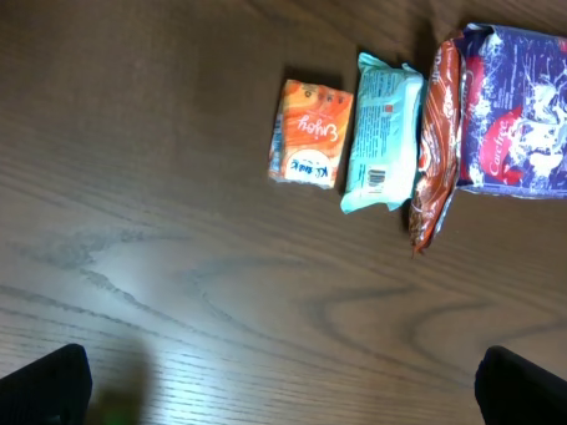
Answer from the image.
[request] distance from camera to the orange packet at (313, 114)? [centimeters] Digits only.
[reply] 30.2
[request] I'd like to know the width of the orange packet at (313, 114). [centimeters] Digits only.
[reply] 5.4
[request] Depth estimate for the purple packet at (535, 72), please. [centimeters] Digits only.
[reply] 30.9
